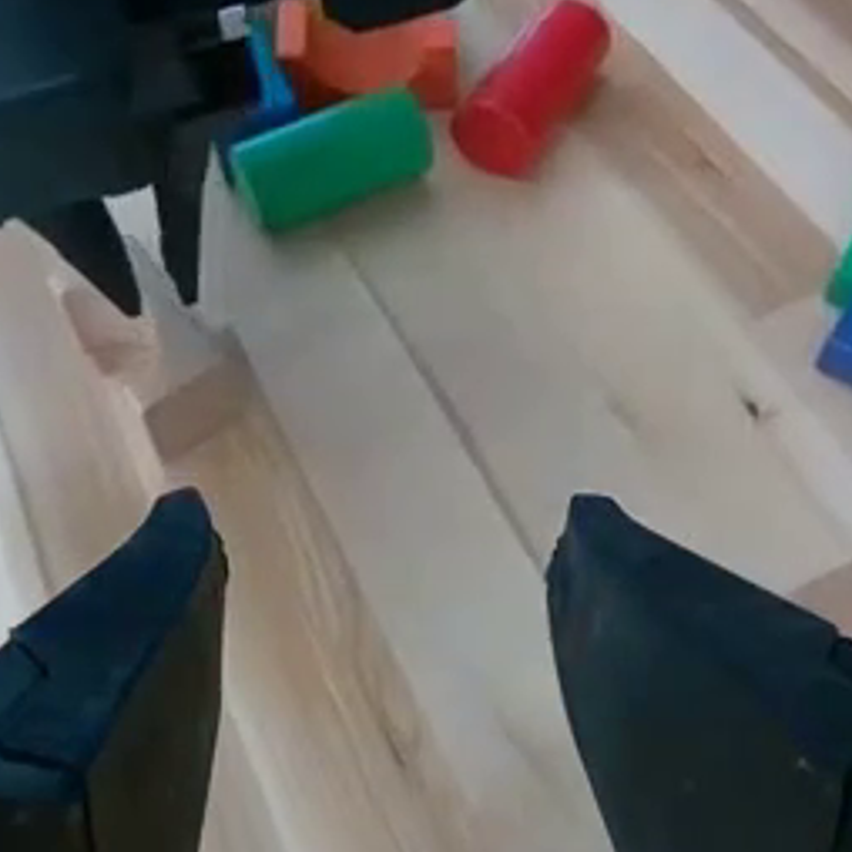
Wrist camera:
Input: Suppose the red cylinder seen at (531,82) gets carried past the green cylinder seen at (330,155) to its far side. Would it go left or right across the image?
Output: Left.
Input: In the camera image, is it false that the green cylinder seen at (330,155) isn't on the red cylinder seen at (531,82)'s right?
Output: No.
